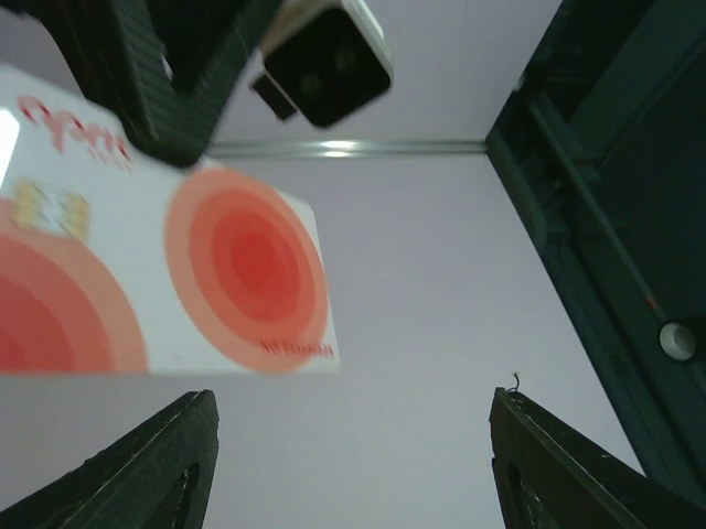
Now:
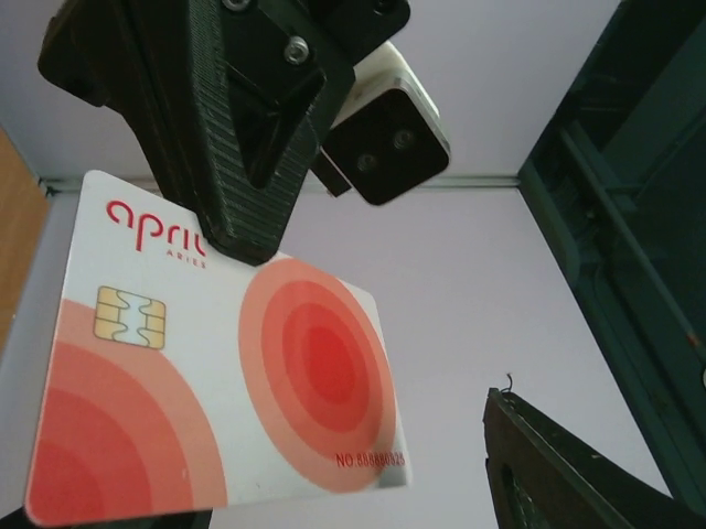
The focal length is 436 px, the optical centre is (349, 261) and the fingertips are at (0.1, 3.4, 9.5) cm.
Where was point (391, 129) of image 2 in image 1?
[332, 50]
